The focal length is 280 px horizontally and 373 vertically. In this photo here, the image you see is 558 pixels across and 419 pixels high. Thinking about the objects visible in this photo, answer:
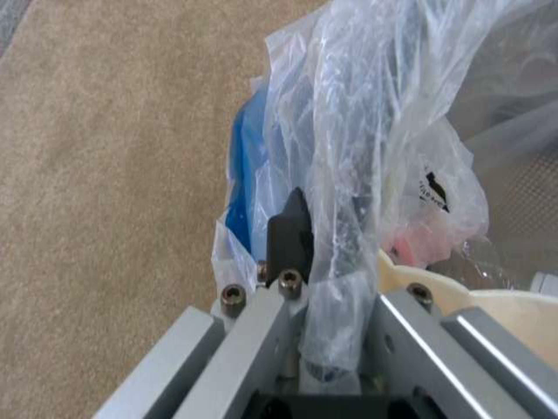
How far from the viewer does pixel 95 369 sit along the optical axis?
1.121ft

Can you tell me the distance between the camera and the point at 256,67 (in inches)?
19.32

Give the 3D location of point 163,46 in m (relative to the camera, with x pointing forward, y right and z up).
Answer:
(0.493, -0.200, 0.216)

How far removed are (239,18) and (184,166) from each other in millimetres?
243

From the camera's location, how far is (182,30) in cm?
50.6

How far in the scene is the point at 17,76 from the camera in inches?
18.16

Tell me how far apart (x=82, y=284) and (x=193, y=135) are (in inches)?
8.56

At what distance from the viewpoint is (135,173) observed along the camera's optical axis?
16.58 inches

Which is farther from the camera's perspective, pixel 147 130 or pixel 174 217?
pixel 147 130

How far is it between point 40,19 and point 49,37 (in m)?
0.04

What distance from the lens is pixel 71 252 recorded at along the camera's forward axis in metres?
0.38

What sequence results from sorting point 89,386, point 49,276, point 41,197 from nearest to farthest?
point 89,386, point 49,276, point 41,197

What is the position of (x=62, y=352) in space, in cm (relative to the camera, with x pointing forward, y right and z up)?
(34.6, -26.6, -13.0)

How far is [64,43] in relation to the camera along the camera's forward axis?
19.08 inches

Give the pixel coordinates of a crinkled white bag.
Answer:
[348,116]

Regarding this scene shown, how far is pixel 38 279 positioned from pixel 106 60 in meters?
0.28

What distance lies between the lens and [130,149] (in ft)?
1.42

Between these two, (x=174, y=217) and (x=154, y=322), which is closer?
(x=154, y=322)
